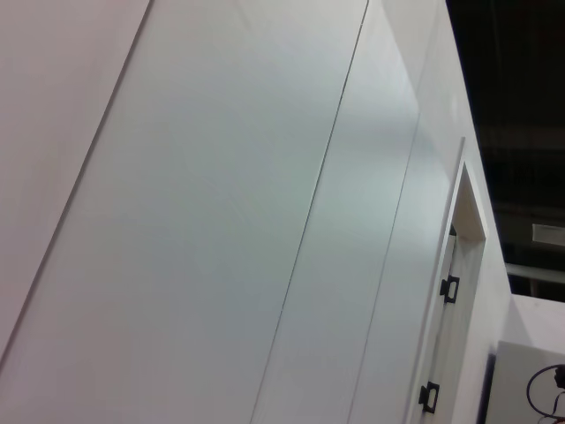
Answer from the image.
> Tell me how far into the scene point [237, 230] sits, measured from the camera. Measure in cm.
Depth: 63.3 cm.
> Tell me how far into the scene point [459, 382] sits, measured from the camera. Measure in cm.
Depth: 269.9 cm.
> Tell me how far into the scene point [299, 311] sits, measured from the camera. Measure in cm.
Depth: 81.4 cm.
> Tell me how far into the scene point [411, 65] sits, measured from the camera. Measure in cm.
Depth: 124.7 cm.
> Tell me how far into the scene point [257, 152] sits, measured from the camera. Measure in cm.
Depth: 65.6 cm.
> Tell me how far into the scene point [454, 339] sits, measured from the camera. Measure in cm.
Depth: 278.8 cm.
